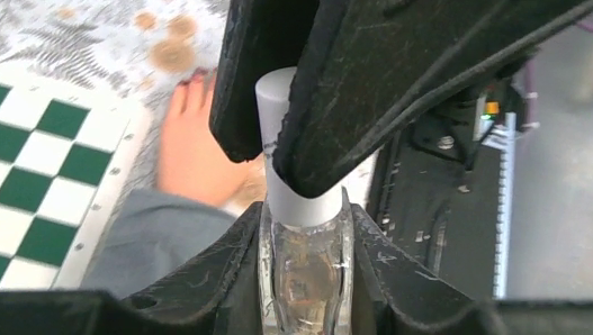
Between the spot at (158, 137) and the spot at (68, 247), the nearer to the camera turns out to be the spot at (68, 247).
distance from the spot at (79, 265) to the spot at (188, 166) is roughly 0.12 m
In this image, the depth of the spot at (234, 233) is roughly 0.12 m.
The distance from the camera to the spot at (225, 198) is 0.43 m.
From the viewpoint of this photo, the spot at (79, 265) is 0.40 m away.
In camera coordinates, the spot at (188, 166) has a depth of 0.41 m.
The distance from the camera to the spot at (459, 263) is 0.46 m.
